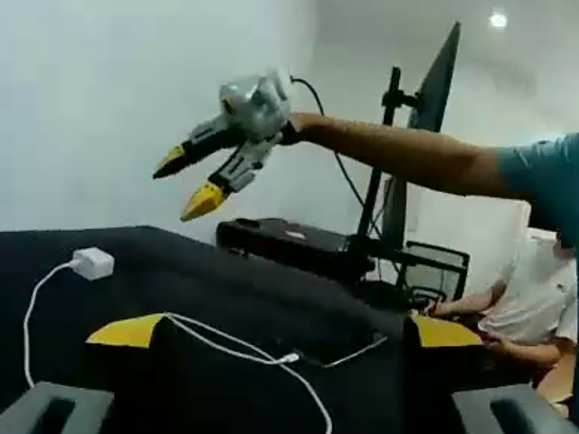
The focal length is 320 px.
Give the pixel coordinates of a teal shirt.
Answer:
(567, 183)

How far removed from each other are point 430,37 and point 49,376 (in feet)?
9.33

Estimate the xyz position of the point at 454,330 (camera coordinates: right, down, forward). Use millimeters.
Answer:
(57, 41, 95)

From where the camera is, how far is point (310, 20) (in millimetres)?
1976

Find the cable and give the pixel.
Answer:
(246, 351)

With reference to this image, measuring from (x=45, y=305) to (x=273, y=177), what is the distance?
72.64 inches

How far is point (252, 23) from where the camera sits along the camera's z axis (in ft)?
3.54

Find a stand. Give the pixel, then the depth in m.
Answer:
[374, 196], 1.034 m

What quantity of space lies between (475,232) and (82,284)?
267.6 cm

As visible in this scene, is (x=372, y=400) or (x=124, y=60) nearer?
(x=372, y=400)

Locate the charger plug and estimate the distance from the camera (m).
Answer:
(93, 263), 0.352 m

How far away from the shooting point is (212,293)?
46.6 cm

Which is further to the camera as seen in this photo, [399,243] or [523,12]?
[523,12]

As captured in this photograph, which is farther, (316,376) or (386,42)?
(386,42)

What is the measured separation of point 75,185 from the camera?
51.7cm

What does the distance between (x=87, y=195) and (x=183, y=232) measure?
1.623 ft

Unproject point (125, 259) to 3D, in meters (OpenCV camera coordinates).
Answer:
(-0.278, 0.079, 0.486)

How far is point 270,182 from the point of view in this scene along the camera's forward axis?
2007 millimetres

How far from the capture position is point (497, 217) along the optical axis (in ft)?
7.38

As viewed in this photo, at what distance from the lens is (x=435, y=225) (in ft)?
7.82

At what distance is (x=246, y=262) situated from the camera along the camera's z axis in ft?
2.42
